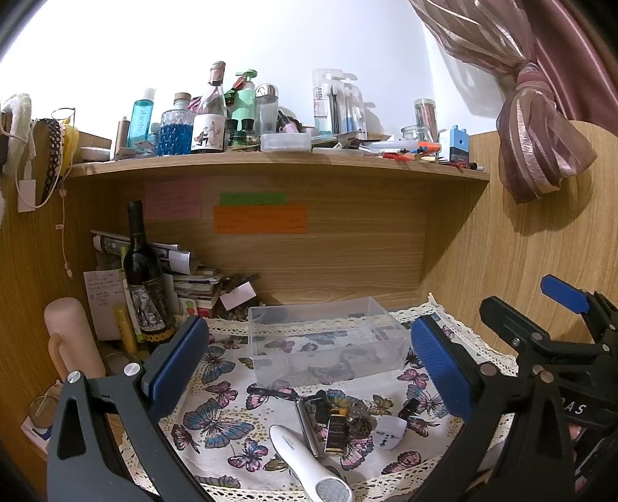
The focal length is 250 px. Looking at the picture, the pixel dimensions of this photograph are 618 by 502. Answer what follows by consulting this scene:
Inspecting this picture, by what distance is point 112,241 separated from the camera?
350 millimetres

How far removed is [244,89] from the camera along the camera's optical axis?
0.389 m

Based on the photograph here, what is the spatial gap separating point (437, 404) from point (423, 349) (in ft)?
0.962

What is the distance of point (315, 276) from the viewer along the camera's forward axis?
0.575m

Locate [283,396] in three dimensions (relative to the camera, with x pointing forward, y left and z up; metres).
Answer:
(0.315, 0.038, -0.217)

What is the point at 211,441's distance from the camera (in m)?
0.215

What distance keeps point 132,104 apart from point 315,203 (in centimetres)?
54.9

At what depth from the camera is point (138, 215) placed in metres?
0.321

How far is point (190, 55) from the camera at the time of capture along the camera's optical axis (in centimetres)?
40.8

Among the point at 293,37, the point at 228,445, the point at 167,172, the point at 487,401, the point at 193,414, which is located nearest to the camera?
the point at 487,401

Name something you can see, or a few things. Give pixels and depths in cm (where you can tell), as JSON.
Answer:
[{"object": "clear plastic box", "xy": [326, 341]}, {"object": "gold band", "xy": [337, 432]}, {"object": "butterfly cloth", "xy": [215, 424], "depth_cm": 24.5}, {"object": "silver metal bar", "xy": [308, 428], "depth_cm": 25.4}, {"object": "white plug adapter", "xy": [387, 435], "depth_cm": 21.3}]

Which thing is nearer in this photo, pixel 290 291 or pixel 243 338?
pixel 243 338

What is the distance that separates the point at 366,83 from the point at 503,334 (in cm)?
61.9

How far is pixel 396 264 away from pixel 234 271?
1.308ft

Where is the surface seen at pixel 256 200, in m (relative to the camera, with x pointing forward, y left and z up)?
(0.514, 0.114, 0.110)

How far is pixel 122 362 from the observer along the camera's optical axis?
32.7cm

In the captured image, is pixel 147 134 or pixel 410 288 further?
pixel 410 288

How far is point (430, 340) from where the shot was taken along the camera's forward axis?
3.50 inches
